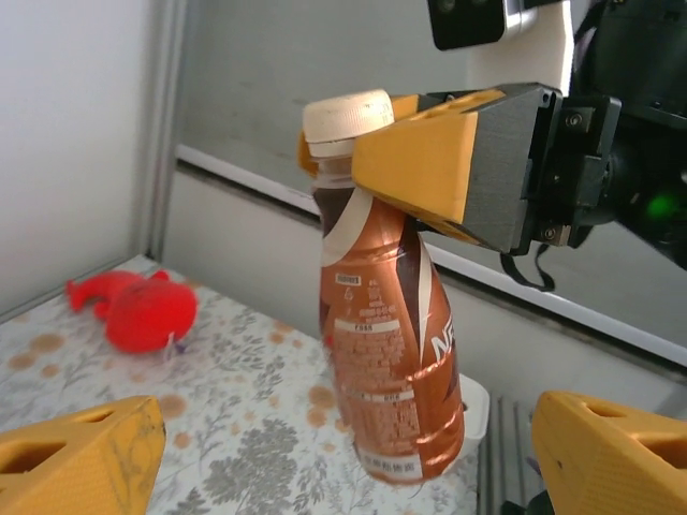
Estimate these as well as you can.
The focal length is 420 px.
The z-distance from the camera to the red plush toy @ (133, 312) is 22.8 in.
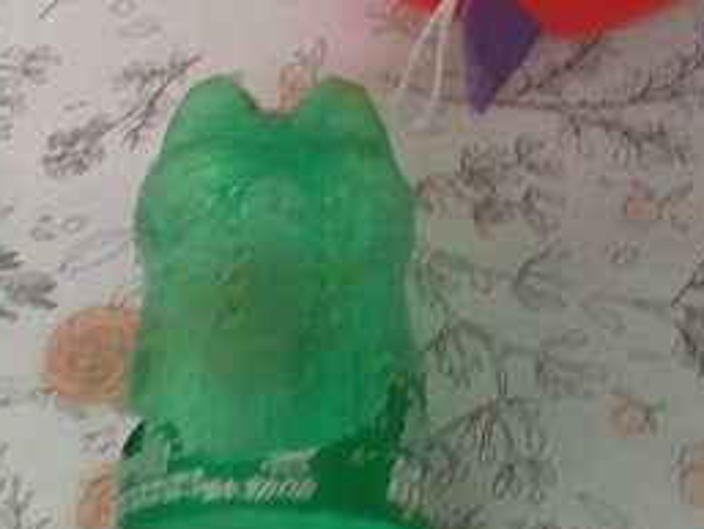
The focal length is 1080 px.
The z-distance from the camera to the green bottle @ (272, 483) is 7.1 in.
